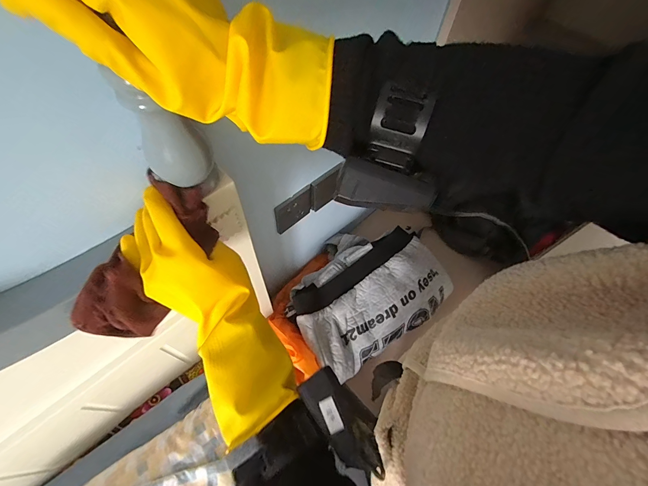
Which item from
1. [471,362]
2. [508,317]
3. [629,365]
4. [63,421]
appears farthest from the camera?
[63,421]

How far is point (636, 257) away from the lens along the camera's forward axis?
0.555ft

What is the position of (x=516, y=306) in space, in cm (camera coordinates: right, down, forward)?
(14.6, 4.8, 23.6)

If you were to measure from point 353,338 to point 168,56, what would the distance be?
0.662m

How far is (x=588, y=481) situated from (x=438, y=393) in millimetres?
101

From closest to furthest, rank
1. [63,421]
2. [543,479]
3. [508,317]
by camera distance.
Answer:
[543,479] → [508,317] → [63,421]

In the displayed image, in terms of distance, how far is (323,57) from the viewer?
0.679 feet

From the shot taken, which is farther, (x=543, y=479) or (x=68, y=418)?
(x=68, y=418)

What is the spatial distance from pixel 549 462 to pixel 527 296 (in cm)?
10.6

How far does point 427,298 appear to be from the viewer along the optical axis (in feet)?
2.474

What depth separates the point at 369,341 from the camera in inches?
28.63

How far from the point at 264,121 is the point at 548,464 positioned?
0.844 ft

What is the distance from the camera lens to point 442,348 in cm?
24.5

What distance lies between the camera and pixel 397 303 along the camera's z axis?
28.94 inches

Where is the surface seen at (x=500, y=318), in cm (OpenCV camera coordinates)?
(13.8, 5.9, 24.5)

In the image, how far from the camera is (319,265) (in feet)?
2.914

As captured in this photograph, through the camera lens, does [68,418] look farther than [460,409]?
Yes

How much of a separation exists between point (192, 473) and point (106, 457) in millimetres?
206

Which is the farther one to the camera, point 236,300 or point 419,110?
point 236,300

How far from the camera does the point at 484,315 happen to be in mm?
256

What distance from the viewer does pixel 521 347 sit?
18.0cm

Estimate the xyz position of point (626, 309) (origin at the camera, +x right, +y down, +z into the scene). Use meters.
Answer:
(0.178, 0.040, 0.185)

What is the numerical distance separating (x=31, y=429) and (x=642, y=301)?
2.357ft
